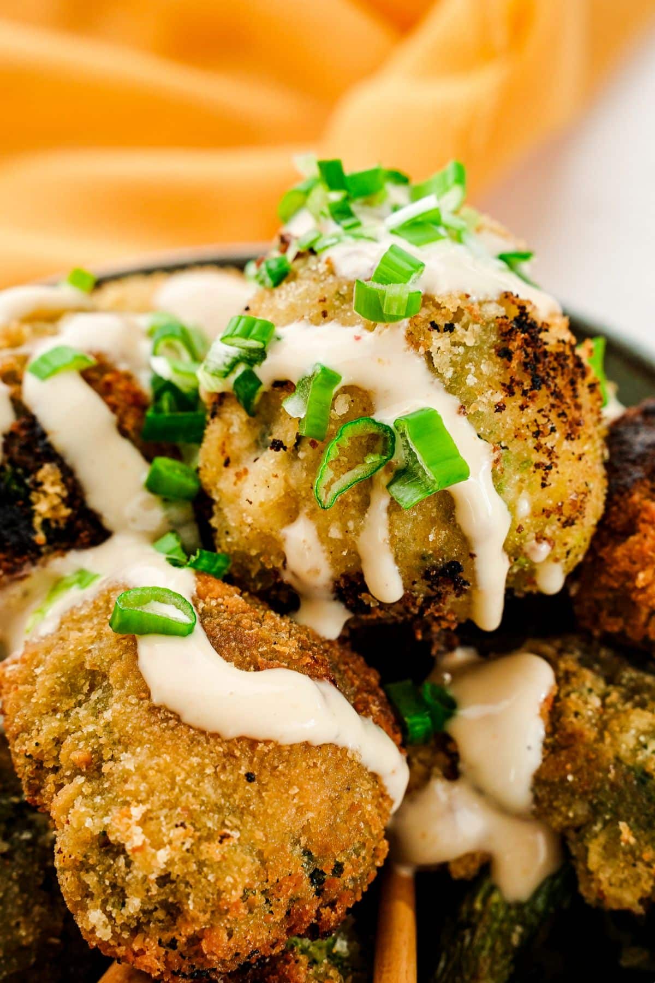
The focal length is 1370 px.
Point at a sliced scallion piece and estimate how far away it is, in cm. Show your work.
Location: (425, 458)
Opposite edges: (415, 504), (431, 408)
Size in pixels = √((431 - 415)² + (504 - 408)²) = 97 px
Physical size ≈ 1.1 cm
Depth = focal length · physical size / size in pixels = 1370 · 1.1 / 97 = 15.5 cm
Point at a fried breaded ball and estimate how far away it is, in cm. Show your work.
Location: (424, 537)
Opposite edges: (203, 484), (598, 422)
Size in pixels = √((598 - 203)² + (484 - 422)²) = 400 px
Physical size ≈ 4.6 cm
Depth = focal length · physical size / size in pixels = 1370 · 4.6 / 400 = 15.8 cm
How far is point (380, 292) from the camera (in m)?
0.151
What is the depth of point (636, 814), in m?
0.162
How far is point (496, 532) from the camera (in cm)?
15.2
